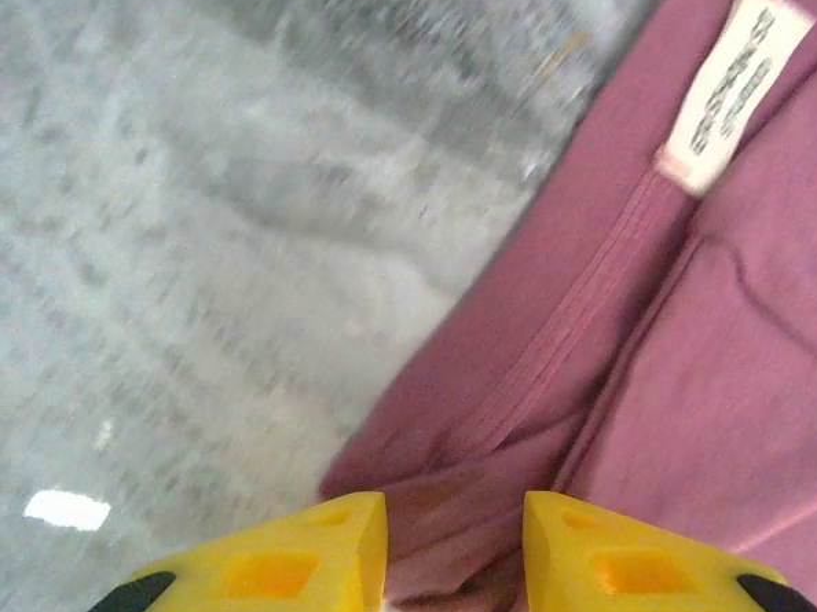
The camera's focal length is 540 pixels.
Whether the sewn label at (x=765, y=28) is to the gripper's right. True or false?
True.
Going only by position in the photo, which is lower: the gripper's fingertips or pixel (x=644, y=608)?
Pixel (x=644, y=608).
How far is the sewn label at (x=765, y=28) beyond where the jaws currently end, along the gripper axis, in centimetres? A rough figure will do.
About 5 cm.
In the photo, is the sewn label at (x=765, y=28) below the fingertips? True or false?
False.
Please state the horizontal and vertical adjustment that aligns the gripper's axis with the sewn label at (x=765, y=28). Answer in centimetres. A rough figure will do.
Right by 6 cm, then up by 8 cm.
